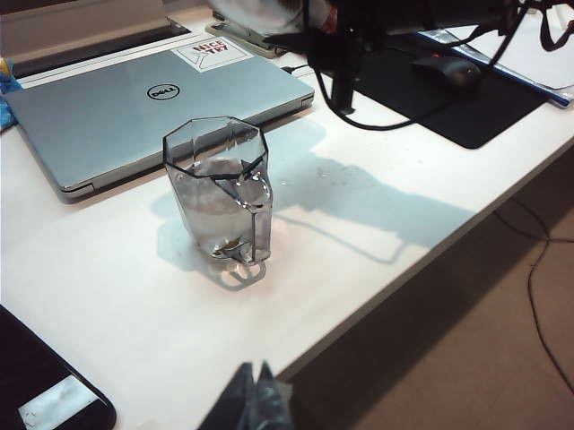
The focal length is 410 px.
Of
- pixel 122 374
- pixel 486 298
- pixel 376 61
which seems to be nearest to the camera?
pixel 122 374

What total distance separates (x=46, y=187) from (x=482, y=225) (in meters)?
1.374

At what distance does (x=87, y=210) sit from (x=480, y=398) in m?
1.014

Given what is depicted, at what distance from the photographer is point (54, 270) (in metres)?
0.347

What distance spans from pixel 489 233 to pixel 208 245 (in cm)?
130.6

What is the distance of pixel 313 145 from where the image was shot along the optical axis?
0.482 m

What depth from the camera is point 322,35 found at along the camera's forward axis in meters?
0.309

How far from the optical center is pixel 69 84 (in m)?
0.526

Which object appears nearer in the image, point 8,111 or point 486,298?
point 8,111

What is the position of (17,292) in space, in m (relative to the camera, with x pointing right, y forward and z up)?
(-0.224, 0.331, -0.062)

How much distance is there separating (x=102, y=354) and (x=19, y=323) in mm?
67

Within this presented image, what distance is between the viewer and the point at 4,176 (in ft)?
1.411

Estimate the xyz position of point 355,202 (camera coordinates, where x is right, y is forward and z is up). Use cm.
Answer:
(6.2, 41.6, 1.4)

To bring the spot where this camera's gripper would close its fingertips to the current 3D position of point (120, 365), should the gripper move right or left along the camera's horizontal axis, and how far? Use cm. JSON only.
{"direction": "left", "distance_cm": 11.4}

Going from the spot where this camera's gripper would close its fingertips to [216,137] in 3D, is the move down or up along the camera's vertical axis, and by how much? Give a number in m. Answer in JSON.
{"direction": "up", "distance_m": 0.104}

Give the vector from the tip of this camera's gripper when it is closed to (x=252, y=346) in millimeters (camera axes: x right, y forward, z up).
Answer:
(-22, 208, -59)

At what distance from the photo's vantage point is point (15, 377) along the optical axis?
27.2cm

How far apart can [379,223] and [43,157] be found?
0.348 metres

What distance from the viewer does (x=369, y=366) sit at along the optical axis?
1.065m

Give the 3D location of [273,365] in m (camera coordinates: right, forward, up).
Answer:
(-0.016, 0.294, -0.108)

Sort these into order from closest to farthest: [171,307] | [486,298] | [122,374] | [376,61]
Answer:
[122,374], [171,307], [376,61], [486,298]

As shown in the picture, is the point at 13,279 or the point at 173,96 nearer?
the point at 13,279

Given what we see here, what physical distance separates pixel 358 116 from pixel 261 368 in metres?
0.357

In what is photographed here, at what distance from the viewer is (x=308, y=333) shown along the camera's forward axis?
311 millimetres

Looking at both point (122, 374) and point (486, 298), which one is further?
point (486, 298)

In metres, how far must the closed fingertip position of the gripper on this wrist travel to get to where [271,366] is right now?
0.211

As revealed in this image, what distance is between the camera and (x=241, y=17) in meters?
0.301
